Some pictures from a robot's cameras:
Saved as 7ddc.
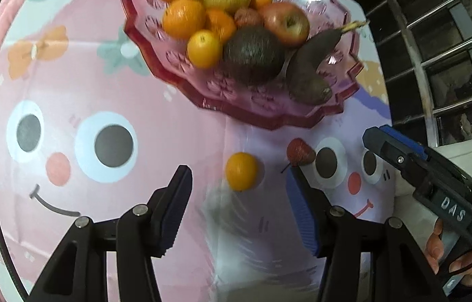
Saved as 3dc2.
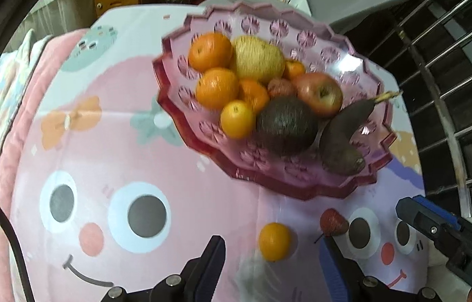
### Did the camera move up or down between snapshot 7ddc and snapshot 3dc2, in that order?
up

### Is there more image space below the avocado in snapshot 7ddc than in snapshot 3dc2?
yes

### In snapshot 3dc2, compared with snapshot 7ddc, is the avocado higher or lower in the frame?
lower

